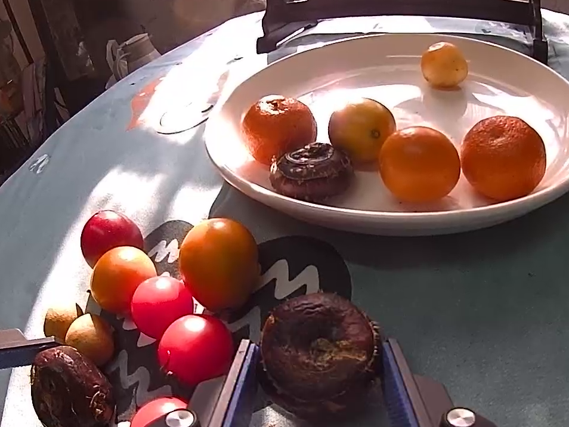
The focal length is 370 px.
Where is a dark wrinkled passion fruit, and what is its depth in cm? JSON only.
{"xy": [318, 342], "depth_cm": 11.3}
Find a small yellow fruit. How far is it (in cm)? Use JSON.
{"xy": [89, 334], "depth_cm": 15.1}
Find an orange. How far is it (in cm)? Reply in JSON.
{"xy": [504, 154], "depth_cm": 15.0}
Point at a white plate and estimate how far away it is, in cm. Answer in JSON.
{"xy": [378, 68], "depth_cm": 29.4}
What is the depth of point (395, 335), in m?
0.142
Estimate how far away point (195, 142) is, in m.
0.287
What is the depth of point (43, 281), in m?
0.210
